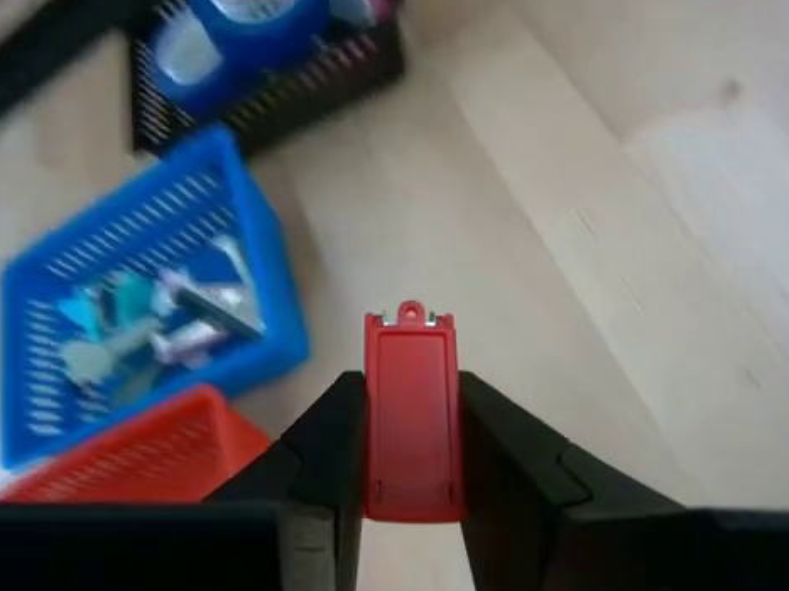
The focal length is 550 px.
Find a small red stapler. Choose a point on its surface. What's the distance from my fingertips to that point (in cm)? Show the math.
Where the fingertips would meet: pixel (403, 396), depth ≈ 11.0 cm
Small red stapler: pixel (411, 419), depth ≈ 9.3 cm
Forward = object depth - fingertip depth = 9.3 - 11.0 = -1.7 cm
Right of the fingertips ≈ 0.0 cm
Down from the fingertips ≈ 0.1 cm
Distance = √(forward² + right² + down²) = √((-1.7)² + 0.0² + 0.1²) = 1.7 cm
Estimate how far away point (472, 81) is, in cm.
26.9
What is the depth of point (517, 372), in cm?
21.8
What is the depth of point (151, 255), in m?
0.300
